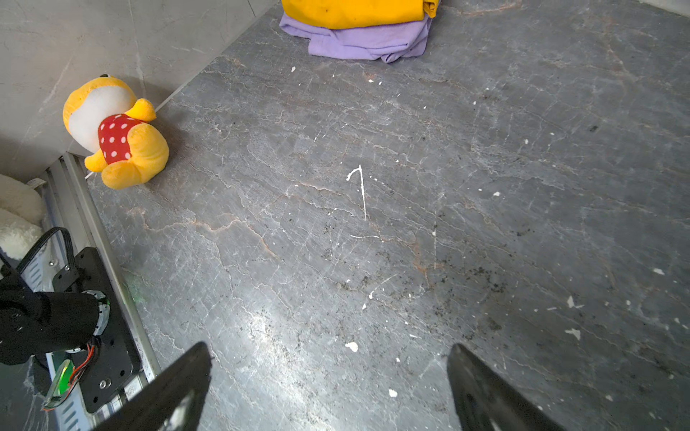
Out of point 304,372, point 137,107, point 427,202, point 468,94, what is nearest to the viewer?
point 304,372

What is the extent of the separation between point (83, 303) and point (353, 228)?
0.338m

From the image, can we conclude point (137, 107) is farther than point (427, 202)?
Yes

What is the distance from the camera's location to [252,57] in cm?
41.4

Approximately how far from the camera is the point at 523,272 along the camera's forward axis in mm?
235

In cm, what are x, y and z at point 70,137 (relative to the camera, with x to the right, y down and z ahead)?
(-47.5, -13.2, 43.4)

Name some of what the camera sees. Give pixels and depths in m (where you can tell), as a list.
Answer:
- purple t-shirt (366, 40): 0.333 m
- yellow plush toy (116, 130): 0.337 m
- yellow t-shirt (355, 11)

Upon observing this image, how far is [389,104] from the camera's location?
32.5cm

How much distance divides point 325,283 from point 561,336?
0.222m

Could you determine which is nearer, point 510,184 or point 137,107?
point 510,184

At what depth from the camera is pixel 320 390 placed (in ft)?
0.796

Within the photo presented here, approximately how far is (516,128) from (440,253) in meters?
0.164

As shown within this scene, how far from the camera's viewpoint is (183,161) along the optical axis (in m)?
0.376

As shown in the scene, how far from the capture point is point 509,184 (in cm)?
26.2

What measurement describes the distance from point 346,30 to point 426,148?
0.202 m

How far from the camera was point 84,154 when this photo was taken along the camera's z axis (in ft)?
1.459

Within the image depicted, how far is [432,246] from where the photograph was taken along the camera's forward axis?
260 millimetres

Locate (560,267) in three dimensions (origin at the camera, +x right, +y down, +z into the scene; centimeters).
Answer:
(21.5, 4.6, 23.0)
